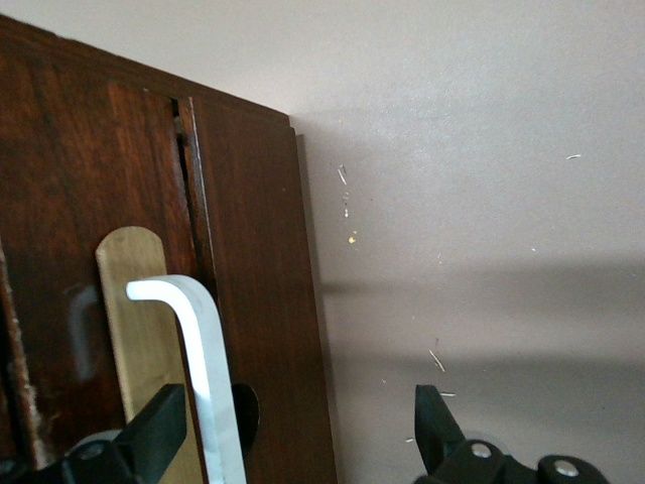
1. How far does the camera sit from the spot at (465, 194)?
Close to 23.9cm.
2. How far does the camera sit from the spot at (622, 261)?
Close to 21.0cm.
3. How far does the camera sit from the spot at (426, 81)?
Close to 23.9cm.
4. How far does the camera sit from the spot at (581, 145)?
Close to 21.1cm.
